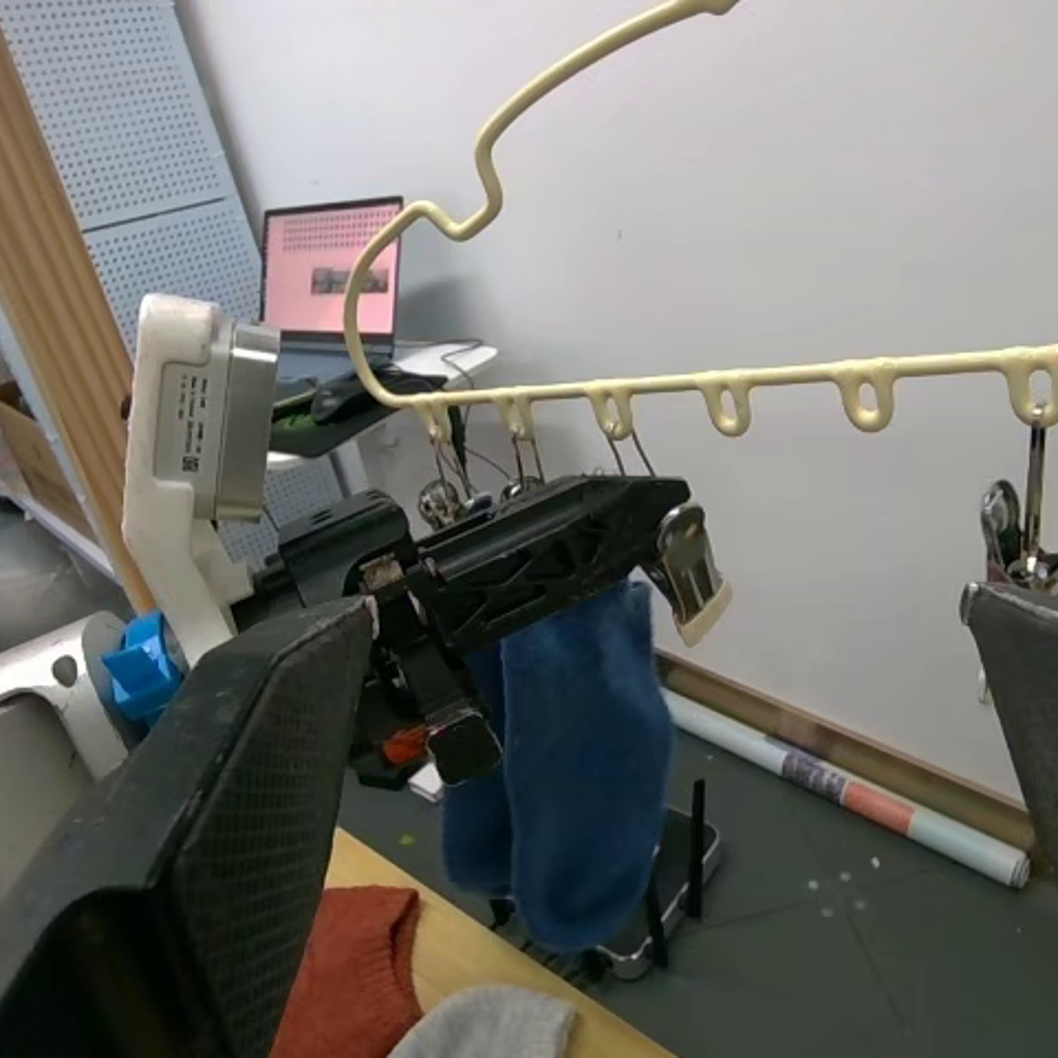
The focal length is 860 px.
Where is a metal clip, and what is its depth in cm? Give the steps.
Position in the image: (682, 567)
Edge pixels: (655, 583), (715, 565)
Span in the image = sqrt((715 - 655)**2 + (583 - 565)**2) = 63 px
Real span ~ 1.7 cm
Depth = focal length * real span / span in the image = 860 * 1.7 / 63 = 23.2 cm
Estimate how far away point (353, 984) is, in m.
0.374
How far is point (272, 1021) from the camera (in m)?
0.072
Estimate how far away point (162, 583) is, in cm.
16.5
